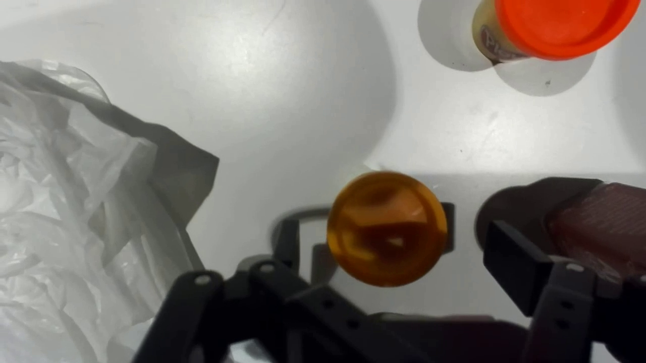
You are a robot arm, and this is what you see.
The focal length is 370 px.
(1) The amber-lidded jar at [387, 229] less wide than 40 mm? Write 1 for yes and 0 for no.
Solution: 0
